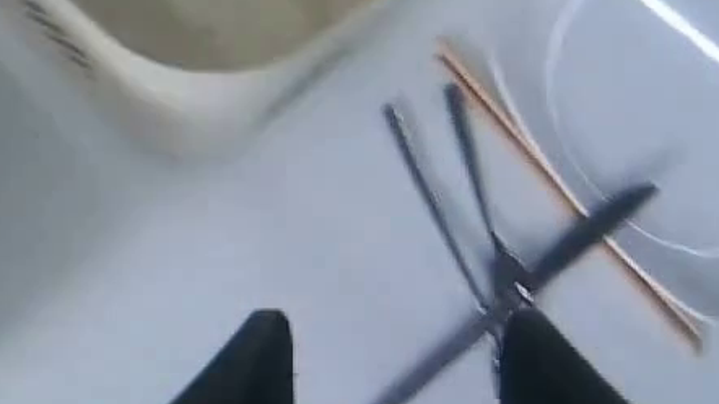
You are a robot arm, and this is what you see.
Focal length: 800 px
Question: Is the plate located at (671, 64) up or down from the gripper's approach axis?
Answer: Down

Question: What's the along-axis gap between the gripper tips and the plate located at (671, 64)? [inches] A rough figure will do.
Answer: Approx. 16 in

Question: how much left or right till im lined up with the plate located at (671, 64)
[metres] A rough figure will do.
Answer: Right by 0.18 m

